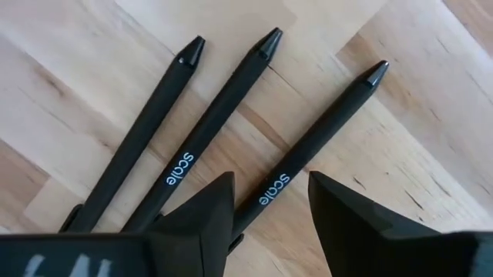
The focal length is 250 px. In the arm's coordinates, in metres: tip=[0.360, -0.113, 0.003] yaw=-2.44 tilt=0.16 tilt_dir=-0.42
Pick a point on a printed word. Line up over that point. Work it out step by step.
Printed word: pixel (274, 189)
Spot straight below the gripper: (274, 173)
Gap right in the image ≈ 0.001 m
Gap up in the image ≈ -0.008 m
Image right, in the arm's axes = (cos(yaw), sin(yaw)) = (cos(-2.44), sin(-2.44)) = (-0.764, -0.645)
Image up, in the arm's axes = (-sin(yaw), cos(yaw)) = (0.645, -0.764)
Move = gap right × image right + gap up × image up = 0.001 × (-0.764, -0.645) + (-0.008) × (0.645, -0.764) = (-0.006, 0.005) m
New position = tip + move = (0.360, -0.113) + (-0.006, 0.005) = (0.354, -0.108) m
Length of the move = √((-0.006)² + 0.005²) = 0.008 m
Lined up before the move (within 0.02 m)? 0.008 < 0.02, so yes
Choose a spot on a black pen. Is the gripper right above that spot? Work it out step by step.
Black pen: pixel (81, 221)
Spot straight below the gripper: (274, 173)
Gap right in the image ≈ -0.098 m
Gap up in the image ≈ -0.027 m
Image right, in the arm's axes = (cos(yaw), sin(yaw)) = (cos(-2.44), sin(-2.44)) = (-0.764, -0.645)
Image up, in the arm's axes = (-sin(yaw), cos(yaw)) = (0.645, -0.764)
Move = gap right × image right + gap up × image up = -0.098 × (-0.764, -0.645) + (-0.027) × (0.645, -0.764) = (0.057, 0.084) m
New position = tip + move = (0.360, -0.113) + (0.057, 0.084) = (0.417, -0.029) m
Length of the move = √(0.057² + 0.084²) = 0.102 m
Lined up (within 0.02 m)? 0.102 ≥ 0.02, so no
